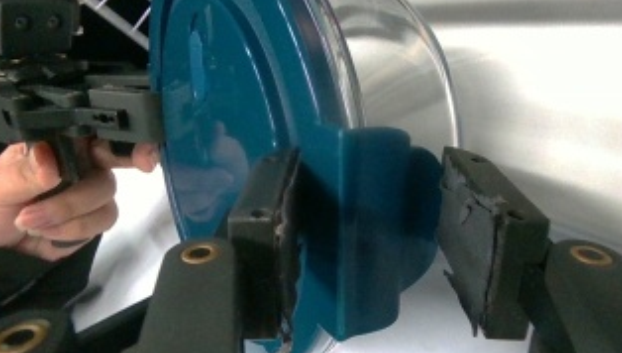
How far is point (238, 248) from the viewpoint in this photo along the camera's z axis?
0.236ft

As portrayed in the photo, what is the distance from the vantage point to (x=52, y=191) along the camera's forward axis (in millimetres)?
255

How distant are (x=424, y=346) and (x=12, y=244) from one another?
10.22 inches

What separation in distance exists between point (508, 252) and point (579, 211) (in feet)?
0.27

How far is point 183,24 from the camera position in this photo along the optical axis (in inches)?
6.58

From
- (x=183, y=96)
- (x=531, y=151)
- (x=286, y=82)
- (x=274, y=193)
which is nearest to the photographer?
(x=274, y=193)

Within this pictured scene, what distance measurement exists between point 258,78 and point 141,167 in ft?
0.54

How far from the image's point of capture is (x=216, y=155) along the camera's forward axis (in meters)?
0.17

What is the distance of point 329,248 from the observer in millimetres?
92

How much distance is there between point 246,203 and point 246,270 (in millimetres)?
11

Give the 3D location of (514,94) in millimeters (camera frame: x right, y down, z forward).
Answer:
(84, -34, 173)

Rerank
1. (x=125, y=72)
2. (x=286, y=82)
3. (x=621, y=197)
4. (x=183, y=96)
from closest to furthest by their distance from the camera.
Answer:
(x=286, y=82)
(x=621, y=197)
(x=183, y=96)
(x=125, y=72)

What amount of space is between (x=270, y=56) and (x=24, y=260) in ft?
0.89

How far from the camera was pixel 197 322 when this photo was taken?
55 millimetres

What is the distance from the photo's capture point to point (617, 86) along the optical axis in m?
0.14

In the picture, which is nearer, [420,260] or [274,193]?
[274,193]

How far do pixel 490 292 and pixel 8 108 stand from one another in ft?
0.70

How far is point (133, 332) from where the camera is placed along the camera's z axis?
0.07 m

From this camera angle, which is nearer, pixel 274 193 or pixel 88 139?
pixel 274 193

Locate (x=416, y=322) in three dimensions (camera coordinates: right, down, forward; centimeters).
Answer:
(4.2, 5.7, 16.9)

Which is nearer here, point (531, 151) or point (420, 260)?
point (420, 260)

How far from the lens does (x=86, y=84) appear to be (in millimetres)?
249

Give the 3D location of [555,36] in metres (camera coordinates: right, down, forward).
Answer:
(0.101, -0.058, 0.172)
